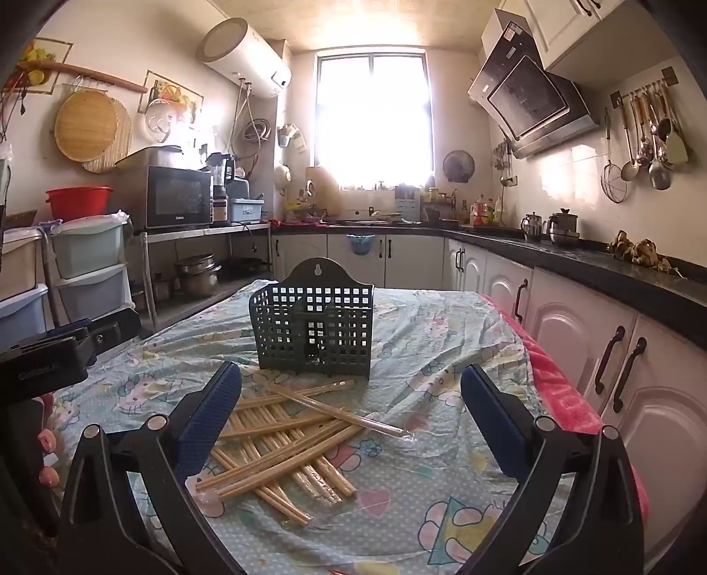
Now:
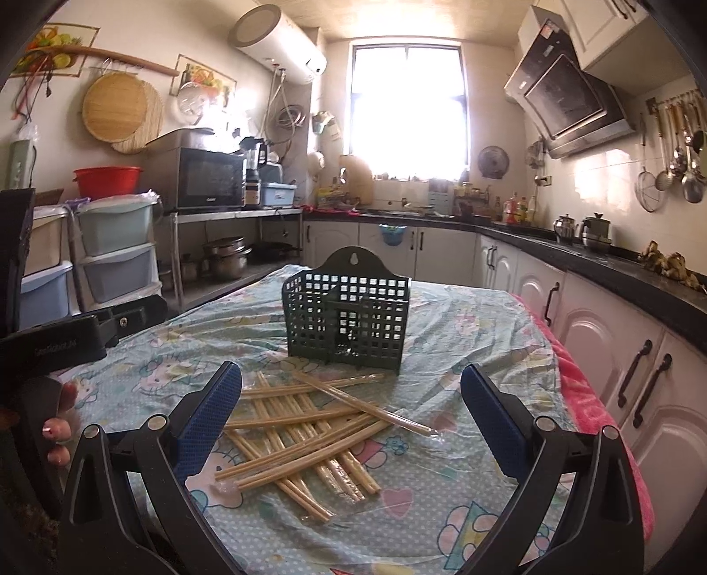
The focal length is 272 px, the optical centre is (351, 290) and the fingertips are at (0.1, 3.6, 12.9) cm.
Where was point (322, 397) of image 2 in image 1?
[294, 406]
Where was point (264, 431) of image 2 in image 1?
[240, 441]
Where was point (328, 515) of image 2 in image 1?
[307, 518]
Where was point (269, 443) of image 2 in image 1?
[245, 453]
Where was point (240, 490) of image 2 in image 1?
[221, 499]
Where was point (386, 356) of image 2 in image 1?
[355, 363]
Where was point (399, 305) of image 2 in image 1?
[364, 312]
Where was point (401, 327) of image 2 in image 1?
[367, 334]
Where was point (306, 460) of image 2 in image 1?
[283, 467]
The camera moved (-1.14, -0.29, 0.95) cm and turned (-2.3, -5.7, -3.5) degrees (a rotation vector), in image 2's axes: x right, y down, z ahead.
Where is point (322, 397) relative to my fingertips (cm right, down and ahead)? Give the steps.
Match in image 1: (294, 406)
Lens distortion: small
Corrected for the turn = (294, 406) rotated by (2.3, 5.7, 3.5) degrees = (316, 389)
Disparity in y = 389 − 397 = -8 px, too small to triangulate
Depth ≈ 31.2 cm
Right of the camera ≈ -3.5 cm
Down from the camera ≈ 13.0 cm
Offset = (right, down, depth) − fingertips = (-3.5, 13.0, 31.2) − (0.1, 3.6, 12.9) = (-3.6, 9.4, 18.3) cm
Between the fingers? no
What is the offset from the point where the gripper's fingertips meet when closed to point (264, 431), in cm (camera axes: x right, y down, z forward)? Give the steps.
Match in image 1: (240, 441)
Lens distortion: too large to triangulate
Depth ≈ 24.8 cm
Right of the camera ≈ -9.1 cm
Down from the camera ≈ 14.7 cm
Offset = (right, down, depth) − fingertips = (-9.1, 14.7, 24.8) − (0.1, 3.6, 12.9) = (-9.2, 11.1, 11.9) cm
Between the fingers? no
